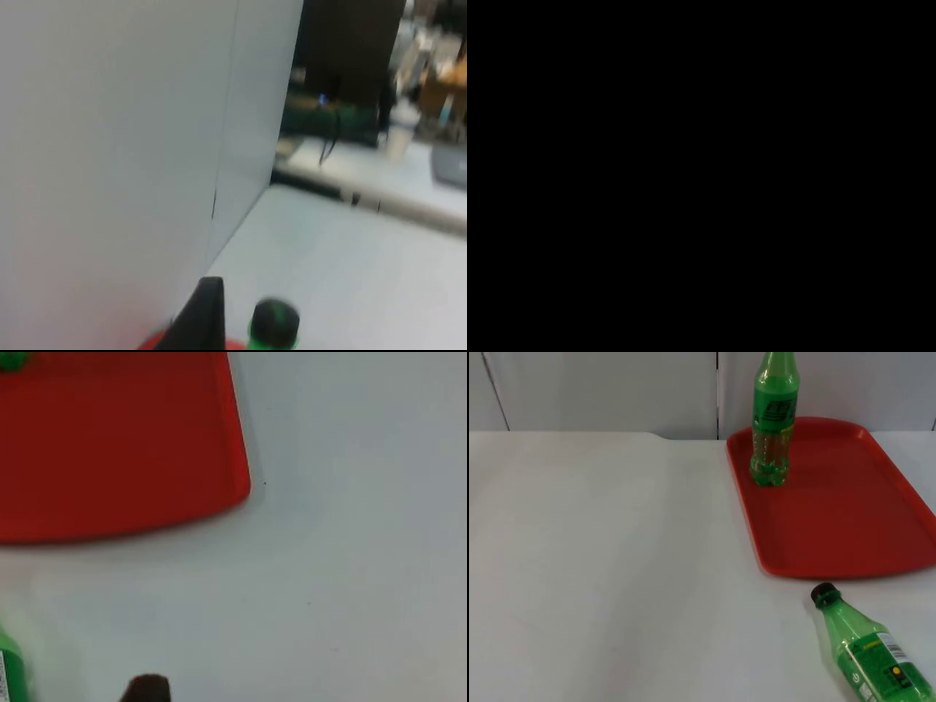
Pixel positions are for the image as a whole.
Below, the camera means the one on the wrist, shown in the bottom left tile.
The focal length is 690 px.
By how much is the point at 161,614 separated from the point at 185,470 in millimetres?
133

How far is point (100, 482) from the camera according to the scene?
1.758ft

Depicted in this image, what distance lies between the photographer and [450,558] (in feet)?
1.591

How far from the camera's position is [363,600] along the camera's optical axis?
1.523 feet

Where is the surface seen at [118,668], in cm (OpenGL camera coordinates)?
(-7.2, -8.9, -43.3)

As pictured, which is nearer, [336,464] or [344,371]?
[336,464]

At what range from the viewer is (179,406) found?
59.3cm

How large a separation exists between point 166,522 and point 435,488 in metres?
0.203

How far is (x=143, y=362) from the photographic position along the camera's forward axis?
24.92 inches

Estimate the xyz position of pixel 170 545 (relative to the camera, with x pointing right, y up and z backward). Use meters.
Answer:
(-0.045, -0.013, -0.497)

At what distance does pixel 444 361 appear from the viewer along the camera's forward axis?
0.627 m

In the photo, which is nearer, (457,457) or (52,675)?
(52,675)

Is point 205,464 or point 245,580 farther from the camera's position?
point 205,464

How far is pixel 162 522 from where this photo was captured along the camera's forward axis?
0.489m

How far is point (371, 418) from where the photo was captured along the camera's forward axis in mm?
581

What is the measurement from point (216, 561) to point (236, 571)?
16 mm

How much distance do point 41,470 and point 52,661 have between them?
0.572 feet
